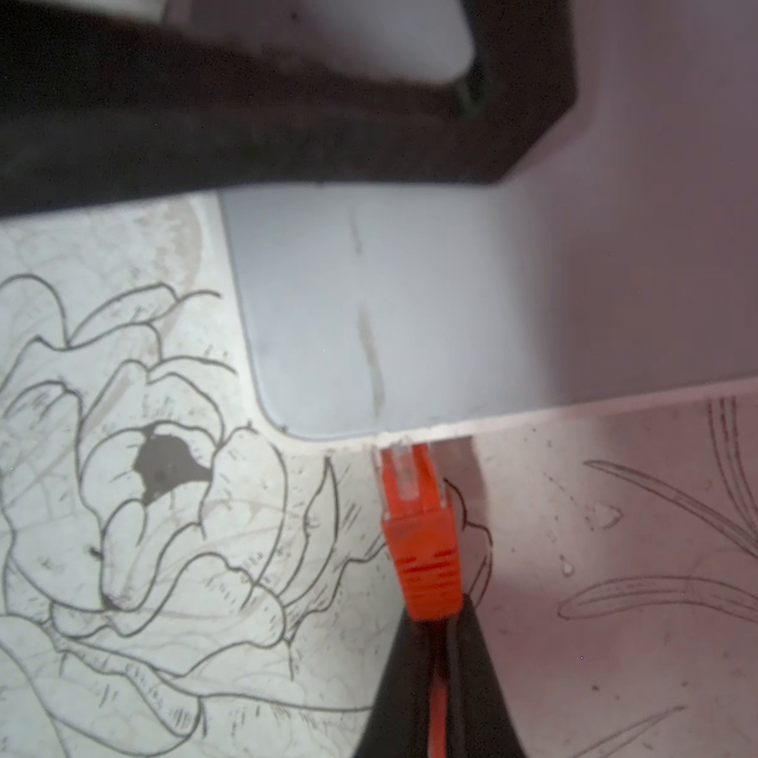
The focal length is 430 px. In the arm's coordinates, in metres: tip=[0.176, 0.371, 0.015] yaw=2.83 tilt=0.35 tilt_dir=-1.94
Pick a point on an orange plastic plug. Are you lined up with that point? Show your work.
Orange plastic plug: at (414, 546)
Where the gripper would land: (429, 609)
Error right in the image ≈ -0.003 m
Error up in the image ≈ 0.023 m
Image right, in the arm's axes = (cos(yaw), sin(yaw)) = (cos(2.83), sin(2.83)) = (-0.952, 0.307)
Image up, in the arm's axes = (-sin(yaw), cos(yaw)) = (-0.307, -0.952)
Move = error right × image right + error up × image up = -0.003 × (-0.952, 0.307) + 0.023 × (-0.307, -0.952) = (-0.004, -0.023) m
Goal = tip + move = (0.176, 0.371) + (-0.004, -0.023) = (0.172, 0.348) m
Length of the move = √((-0.004)² + (-0.023)²) = 0.023 m
Lined up (within 0.02 m)? 0.023 ≥ 0.02, so no
